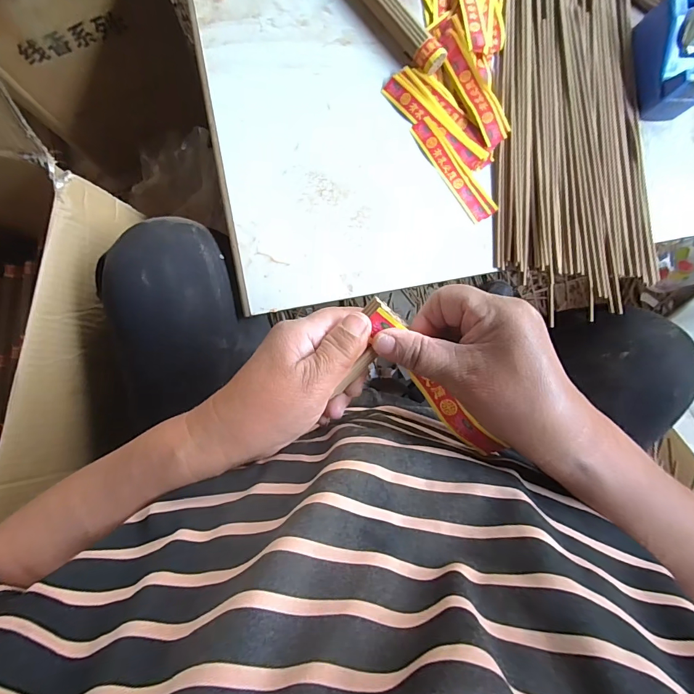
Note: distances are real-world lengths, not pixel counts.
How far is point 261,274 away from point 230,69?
21.3 centimetres

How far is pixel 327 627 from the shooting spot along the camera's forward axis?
0.142 metres

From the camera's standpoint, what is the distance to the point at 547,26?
392 mm

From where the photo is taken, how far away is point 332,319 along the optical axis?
22.2 centimetres

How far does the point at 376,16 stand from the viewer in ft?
1.263

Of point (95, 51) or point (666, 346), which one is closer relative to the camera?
point (666, 346)

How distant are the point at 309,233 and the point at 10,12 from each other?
47.8 centimetres

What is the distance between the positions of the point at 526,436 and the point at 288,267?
10.42 inches

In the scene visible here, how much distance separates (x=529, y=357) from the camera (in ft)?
0.625

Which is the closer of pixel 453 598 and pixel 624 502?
pixel 453 598

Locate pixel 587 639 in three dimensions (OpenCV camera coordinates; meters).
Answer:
(0.087, 0.106, 0.145)

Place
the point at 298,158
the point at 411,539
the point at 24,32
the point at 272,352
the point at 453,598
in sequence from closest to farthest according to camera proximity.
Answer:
the point at 453,598 → the point at 411,539 → the point at 272,352 → the point at 298,158 → the point at 24,32

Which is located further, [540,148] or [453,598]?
[540,148]

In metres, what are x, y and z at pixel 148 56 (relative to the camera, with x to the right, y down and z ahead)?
(-0.308, -0.450, 0.557)

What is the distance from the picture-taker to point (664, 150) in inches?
16.45

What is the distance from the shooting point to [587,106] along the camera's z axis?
1.293 feet

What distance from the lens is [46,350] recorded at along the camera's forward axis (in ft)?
1.224

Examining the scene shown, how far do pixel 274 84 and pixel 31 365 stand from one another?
0.377 meters

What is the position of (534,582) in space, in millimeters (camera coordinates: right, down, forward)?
(76, 97, 162)

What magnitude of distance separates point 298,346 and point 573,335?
1.117ft

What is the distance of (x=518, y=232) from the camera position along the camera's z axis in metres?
0.387

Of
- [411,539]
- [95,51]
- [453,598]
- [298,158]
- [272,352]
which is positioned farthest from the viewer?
[95,51]

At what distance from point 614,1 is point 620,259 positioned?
27.6 cm
